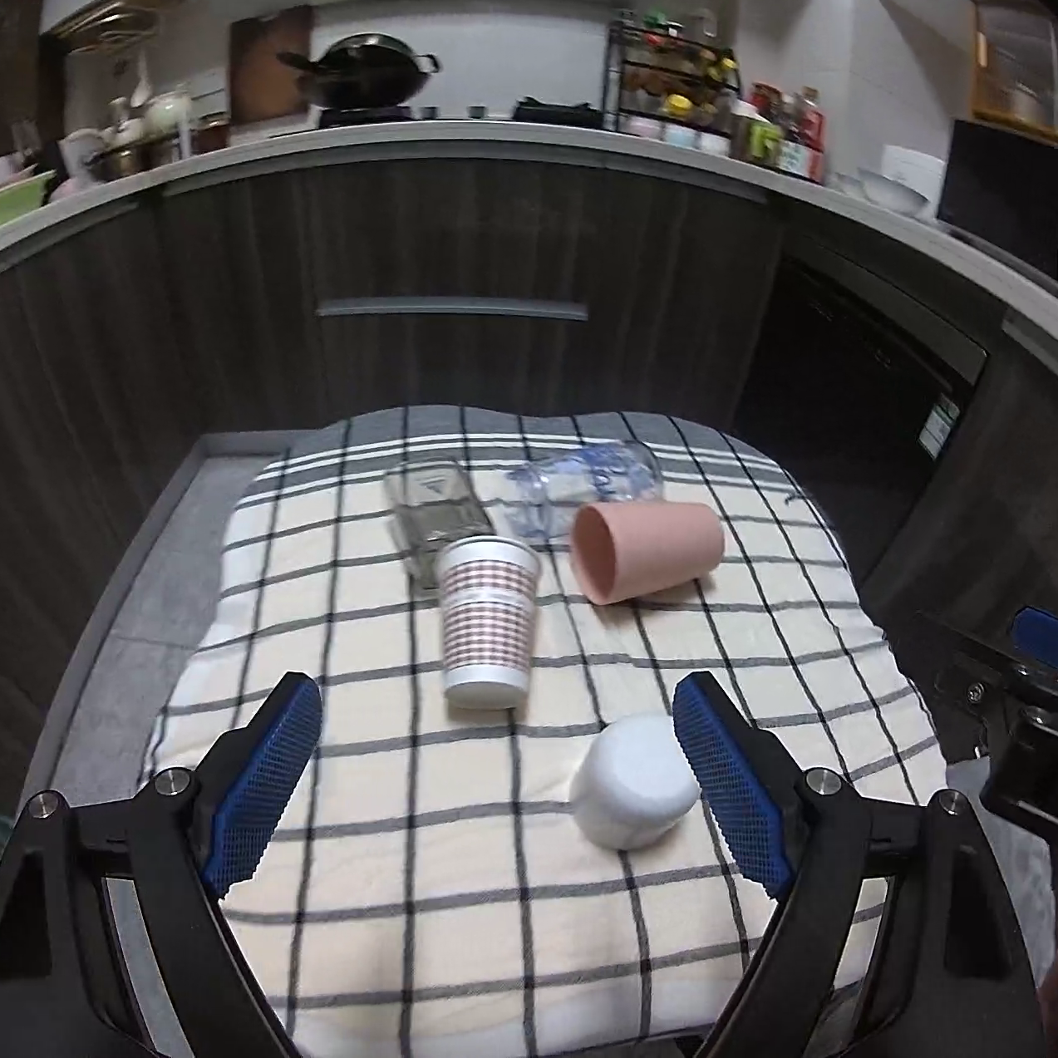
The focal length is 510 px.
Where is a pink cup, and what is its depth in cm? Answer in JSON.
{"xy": [629, 549], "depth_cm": 34.0}
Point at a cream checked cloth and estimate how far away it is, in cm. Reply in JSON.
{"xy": [426, 906], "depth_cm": 22.4}
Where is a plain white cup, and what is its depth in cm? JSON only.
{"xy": [634, 785], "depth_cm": 22.2}
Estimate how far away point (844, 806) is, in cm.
6.2
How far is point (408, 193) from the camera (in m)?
0.832
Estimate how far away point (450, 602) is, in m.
0.315
